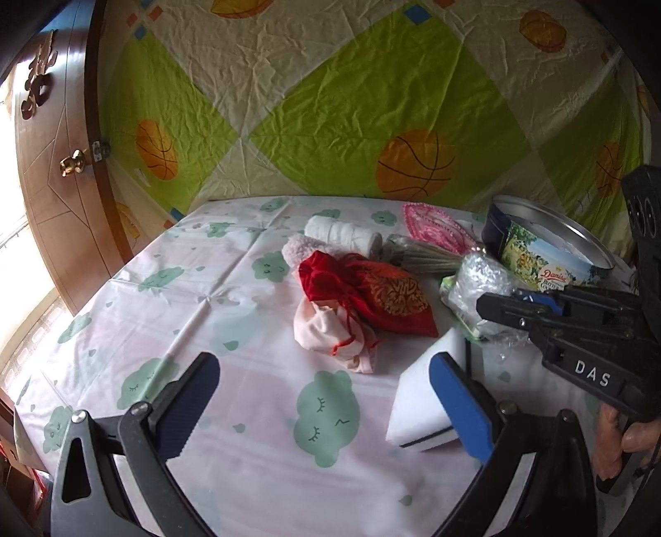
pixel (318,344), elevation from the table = 20mm.
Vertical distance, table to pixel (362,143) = 120mm.
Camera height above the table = 163mm.
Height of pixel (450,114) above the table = 191mm.
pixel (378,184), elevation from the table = 40mm.
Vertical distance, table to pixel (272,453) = 0mm.
